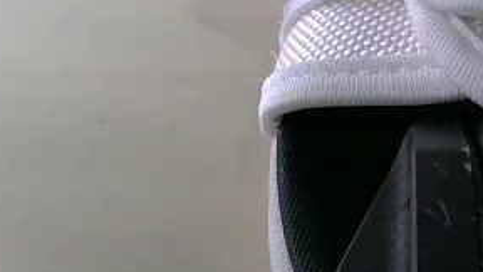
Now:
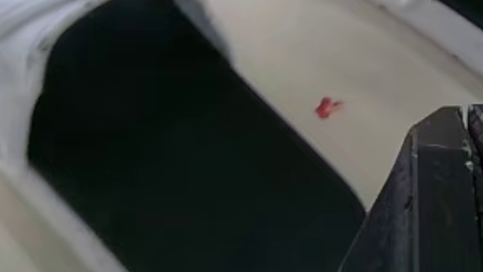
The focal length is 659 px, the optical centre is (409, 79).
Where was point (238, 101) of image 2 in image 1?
out of view
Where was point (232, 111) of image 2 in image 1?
out of view
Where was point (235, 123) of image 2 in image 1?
out of view
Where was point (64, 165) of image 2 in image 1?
out of view
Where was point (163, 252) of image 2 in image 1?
out of view
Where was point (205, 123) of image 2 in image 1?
out of view
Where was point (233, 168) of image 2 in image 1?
out of view
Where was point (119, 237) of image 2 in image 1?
out of view
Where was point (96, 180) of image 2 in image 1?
out of view
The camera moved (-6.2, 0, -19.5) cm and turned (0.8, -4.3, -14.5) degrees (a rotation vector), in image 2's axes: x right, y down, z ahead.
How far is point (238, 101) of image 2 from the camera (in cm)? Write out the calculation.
Same point in image 1: out of view, so can't triangulate
Depth by eye ≈ 24.9 cm
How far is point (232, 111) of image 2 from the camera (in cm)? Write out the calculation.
Same point in image 1: out of view, so can't triangulate
Depth by eye ≈ 24.5 cm
